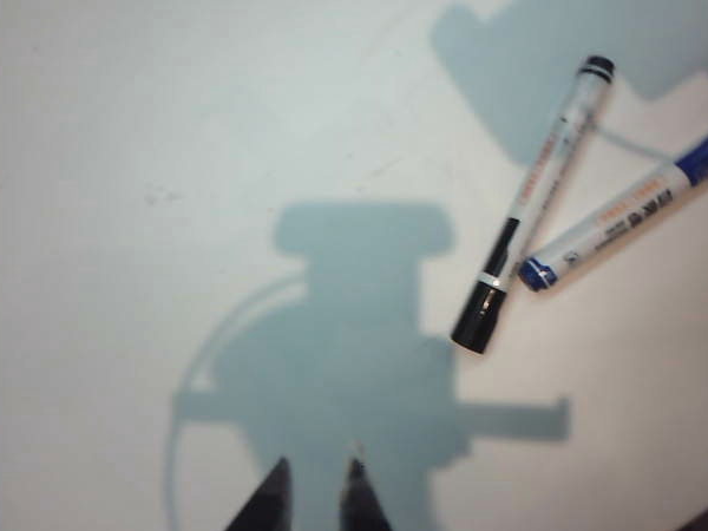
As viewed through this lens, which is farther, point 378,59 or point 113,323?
point 113,323

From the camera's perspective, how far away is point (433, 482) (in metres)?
0.261

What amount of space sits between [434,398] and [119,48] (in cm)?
25.6

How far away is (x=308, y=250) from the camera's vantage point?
27.9 cm

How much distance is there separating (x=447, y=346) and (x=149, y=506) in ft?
0.601

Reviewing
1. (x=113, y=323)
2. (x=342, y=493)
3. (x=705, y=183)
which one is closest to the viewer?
(x=705, y=183)

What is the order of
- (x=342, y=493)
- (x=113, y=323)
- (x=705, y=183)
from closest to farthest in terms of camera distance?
(x=705, y=183), (x=342, y=493), (x=113, y=323)

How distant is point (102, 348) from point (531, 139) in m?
0.253

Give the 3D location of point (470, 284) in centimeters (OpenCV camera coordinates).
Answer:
(5.7, 1.0, 26.1)

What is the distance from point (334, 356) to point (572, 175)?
0.147 m

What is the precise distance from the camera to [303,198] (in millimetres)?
280

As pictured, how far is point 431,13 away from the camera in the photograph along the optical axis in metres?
0.268

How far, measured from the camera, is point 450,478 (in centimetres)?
26.0

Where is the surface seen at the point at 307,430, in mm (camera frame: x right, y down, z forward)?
(-24, 85, 276)

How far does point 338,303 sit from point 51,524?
20.7 cm

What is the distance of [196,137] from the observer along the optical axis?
0.965 feet

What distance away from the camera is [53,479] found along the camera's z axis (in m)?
0.307

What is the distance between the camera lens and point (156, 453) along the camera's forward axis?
29.4 cm

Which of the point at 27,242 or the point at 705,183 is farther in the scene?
the point at 27,242

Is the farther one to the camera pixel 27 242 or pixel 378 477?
pixel 27 242

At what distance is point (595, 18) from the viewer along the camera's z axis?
0.251m

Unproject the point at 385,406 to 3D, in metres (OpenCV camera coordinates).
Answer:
(0.016, 0.071, 0.268)

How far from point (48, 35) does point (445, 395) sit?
300 mm
